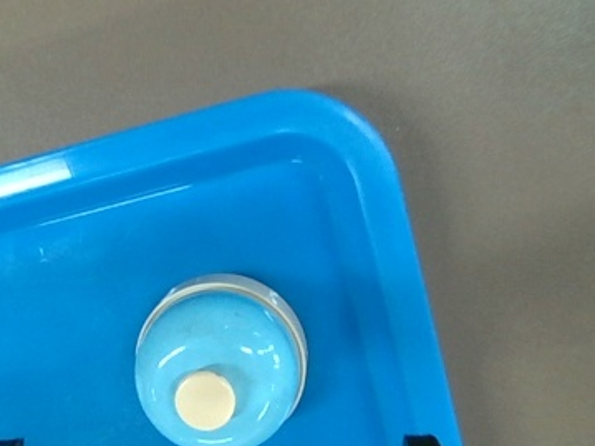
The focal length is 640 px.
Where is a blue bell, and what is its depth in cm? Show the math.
Pixel: (219, 362)
Edges: (135, 364), (307, 364)
Apparent span = 307 − 135 = 172 px
Actual span ≈ 6.1 cm
Distance = focal length × actual span ÷ apparent span = 640 × 6.1 ÷ 172 = 22.7 cm
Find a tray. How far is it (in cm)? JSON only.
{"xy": [418, 312], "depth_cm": 21.2}
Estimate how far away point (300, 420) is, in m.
0.251
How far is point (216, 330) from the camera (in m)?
0.216
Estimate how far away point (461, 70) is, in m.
0.229
